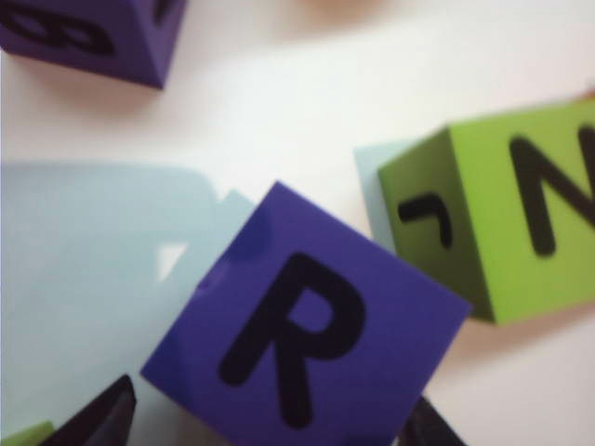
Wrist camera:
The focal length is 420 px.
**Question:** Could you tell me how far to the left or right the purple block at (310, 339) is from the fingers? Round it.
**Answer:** My estimate is 1 centimetre right.

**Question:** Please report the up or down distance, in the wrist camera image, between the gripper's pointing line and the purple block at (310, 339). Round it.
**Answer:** 2 centimetres up relative to the gripper axis.

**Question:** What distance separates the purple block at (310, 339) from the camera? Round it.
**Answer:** Maybe 8 centimetres.

